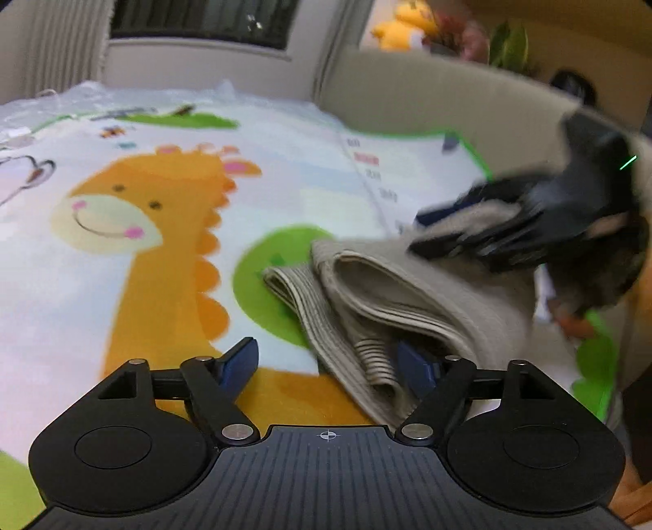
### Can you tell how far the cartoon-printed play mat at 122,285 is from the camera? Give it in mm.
183 millimetres, roughly.

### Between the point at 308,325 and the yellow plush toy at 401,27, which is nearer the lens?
That would be the point at 308,325.

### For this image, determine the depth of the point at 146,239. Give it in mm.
Roughly 229 millimetres from the viewpoint.

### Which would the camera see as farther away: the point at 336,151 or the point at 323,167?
The point at 336,151 is further away.

